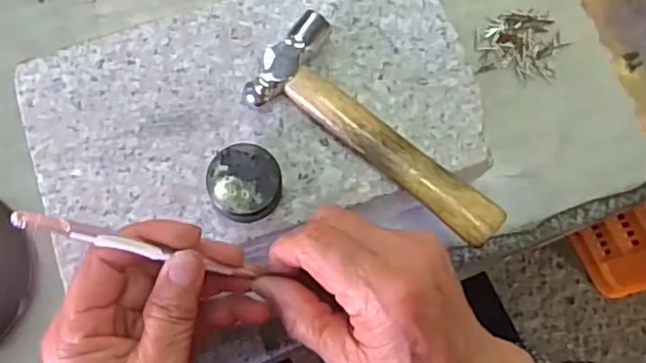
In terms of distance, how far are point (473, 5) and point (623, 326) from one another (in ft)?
2.30

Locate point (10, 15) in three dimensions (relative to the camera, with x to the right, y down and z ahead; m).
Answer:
(-0.219, -0.116, 0.437)

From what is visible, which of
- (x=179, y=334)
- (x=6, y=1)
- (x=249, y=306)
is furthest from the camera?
(x=6, y=1)

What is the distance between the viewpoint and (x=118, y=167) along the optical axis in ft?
1.11

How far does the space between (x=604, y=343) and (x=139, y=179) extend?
84.9 cm

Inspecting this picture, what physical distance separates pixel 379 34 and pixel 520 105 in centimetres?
13.3

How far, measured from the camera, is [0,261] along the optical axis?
385 millimetres

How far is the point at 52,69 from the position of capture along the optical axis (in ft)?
1.15

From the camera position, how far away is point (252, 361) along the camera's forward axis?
0.39 metres

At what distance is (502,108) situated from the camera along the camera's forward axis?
0.44m

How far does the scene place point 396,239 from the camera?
26.2 centimetres

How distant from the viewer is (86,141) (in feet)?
1.12

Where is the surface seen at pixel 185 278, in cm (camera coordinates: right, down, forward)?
(-5.8, 4.1, 26.3)

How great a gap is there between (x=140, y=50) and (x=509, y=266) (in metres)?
0.78

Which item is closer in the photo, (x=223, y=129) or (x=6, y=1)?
(x=223, y=129)

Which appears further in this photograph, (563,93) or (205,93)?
(563,93)

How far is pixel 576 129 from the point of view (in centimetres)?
44.5

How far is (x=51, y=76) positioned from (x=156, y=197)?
9.3 cm

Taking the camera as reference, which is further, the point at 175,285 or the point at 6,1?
the point at 6,1

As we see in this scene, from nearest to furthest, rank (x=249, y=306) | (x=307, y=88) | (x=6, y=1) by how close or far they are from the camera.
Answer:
(x=249, y=306)
(x=307, y=88)
(x=6, y=1)

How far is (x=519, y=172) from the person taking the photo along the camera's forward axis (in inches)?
16.91

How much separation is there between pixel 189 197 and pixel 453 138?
0.481ft

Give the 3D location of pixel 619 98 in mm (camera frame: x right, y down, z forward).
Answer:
(204, -57, 451)
